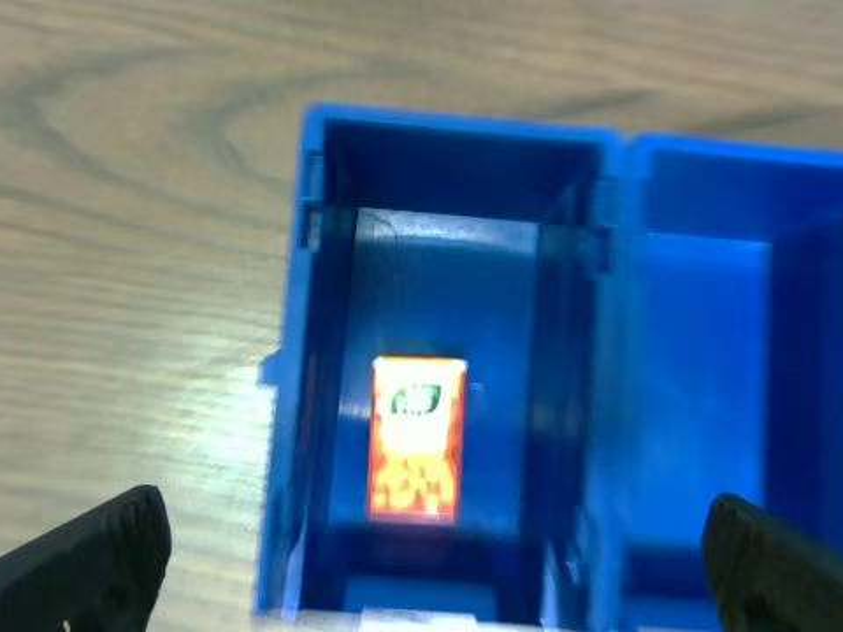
hmm, the blue tray at (706, 301)... left of my hand or right?
Right.
How far is it from the fingertips to the orange box at (418, 383)?
Around 4.4 inches.
Along the approach direction, how far must the gripper still advance to reach the blue tray at (706, 301)?
Around 6.6 inches.
